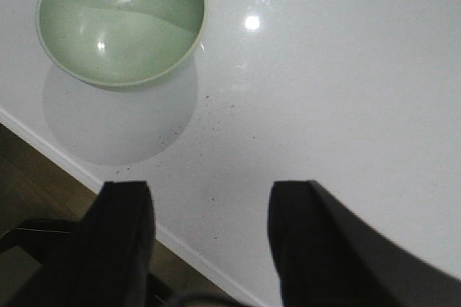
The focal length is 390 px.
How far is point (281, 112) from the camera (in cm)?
34.7
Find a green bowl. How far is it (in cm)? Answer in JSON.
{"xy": [120, 11], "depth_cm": 36.4}
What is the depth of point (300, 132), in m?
0.341
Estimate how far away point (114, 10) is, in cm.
36.2
